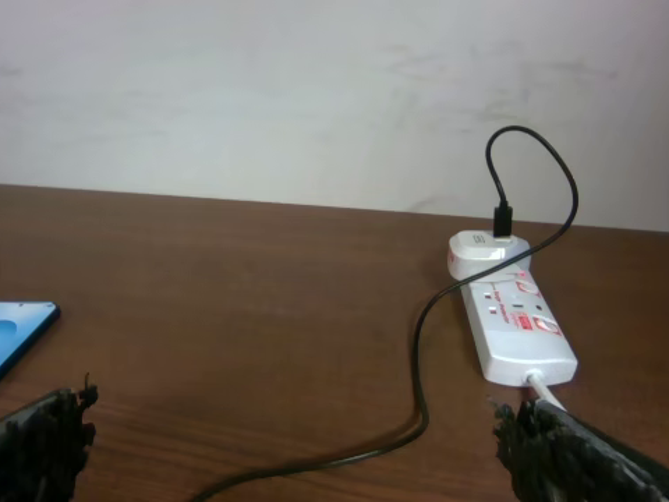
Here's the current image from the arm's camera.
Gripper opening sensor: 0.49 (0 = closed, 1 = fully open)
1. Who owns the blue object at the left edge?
I can't tell from the photo who owns it.
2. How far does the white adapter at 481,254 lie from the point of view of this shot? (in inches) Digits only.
16.7
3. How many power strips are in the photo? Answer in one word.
One
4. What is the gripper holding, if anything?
The gripper isn't holding anything.
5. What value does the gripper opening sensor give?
The gripper opening sensor reads 0.49.
